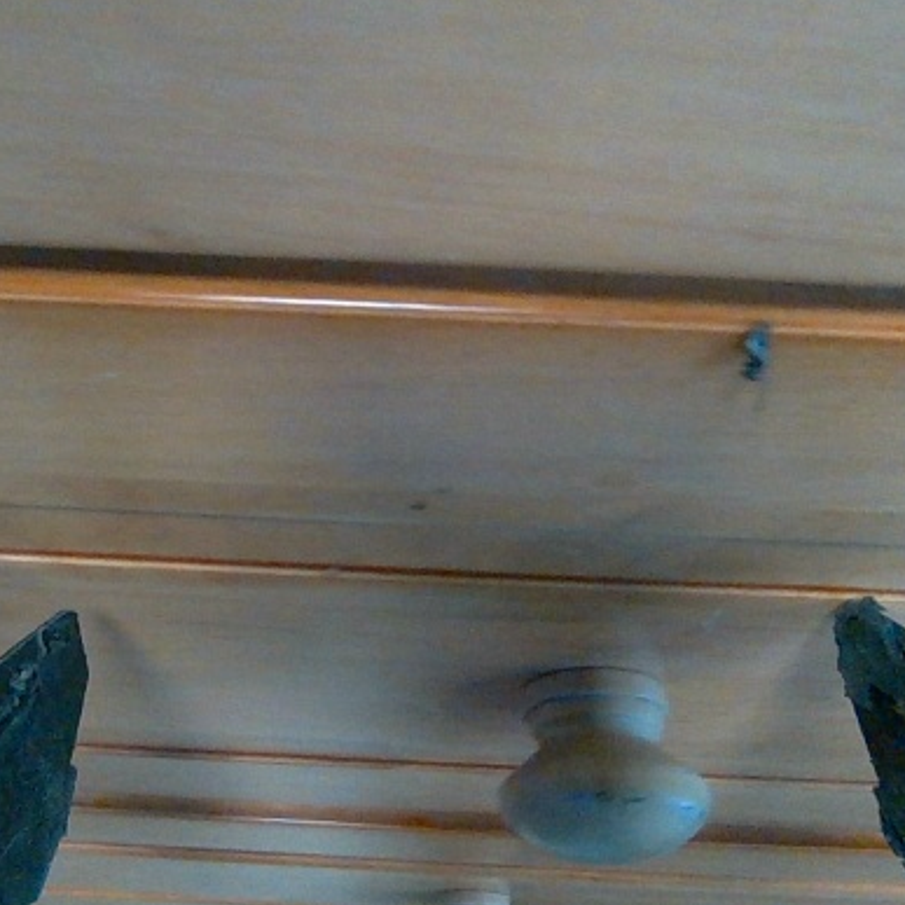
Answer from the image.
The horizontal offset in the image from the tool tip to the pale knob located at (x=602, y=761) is 2 cm right.
